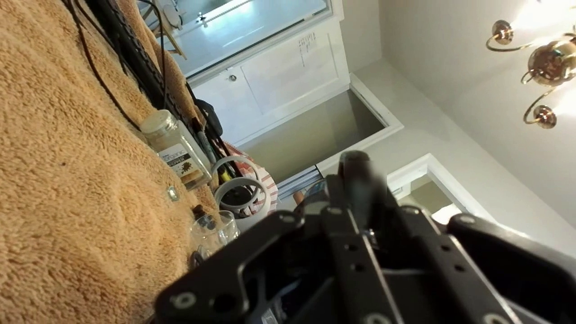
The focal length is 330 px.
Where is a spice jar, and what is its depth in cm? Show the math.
Location: (167, 135)
Endpoints: (150, 115), (206, 183)
Size in pixels = sqrt((206 - 150)^2 + (183 - 115)^2) = 88 px
True size: about 11.1 cm
Distance from the camera = focal length * true size / size in pixels = 330 * 11.1 / 88 = 41.6 cm
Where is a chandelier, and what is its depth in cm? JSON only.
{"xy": [551, 72], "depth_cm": 91.2}
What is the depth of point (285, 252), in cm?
11.3
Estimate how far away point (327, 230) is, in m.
0.112
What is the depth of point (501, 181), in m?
2.958
